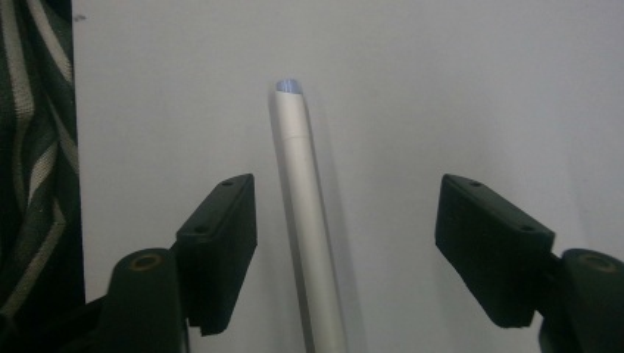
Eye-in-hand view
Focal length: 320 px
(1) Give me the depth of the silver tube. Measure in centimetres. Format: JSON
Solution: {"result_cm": 14.6}
